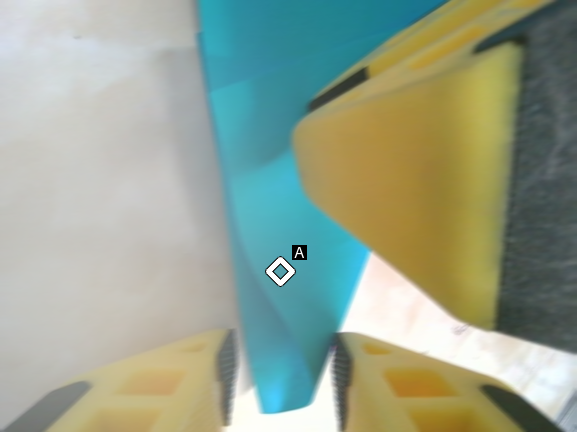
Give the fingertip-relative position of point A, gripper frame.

0.1 cm left; 1.9 cm up; 0.9 cm forward

